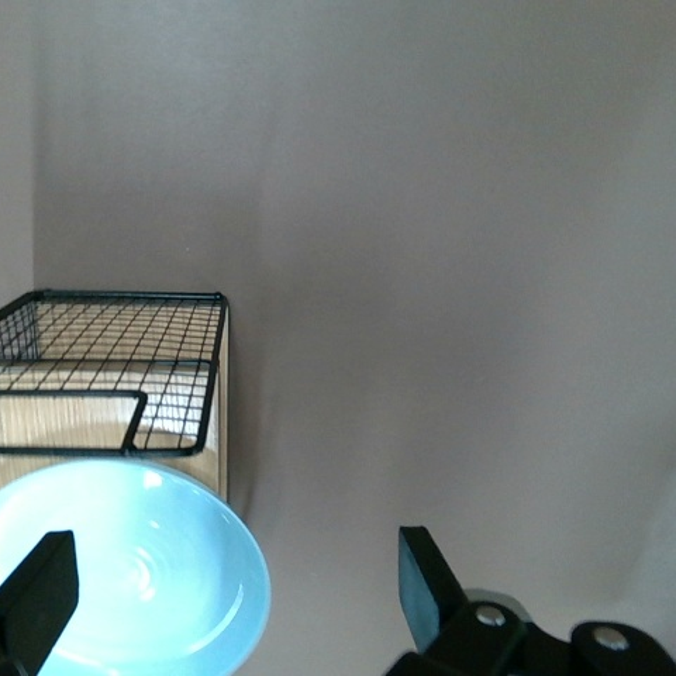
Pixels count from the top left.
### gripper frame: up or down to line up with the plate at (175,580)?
down

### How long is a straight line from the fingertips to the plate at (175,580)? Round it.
20 centimetres

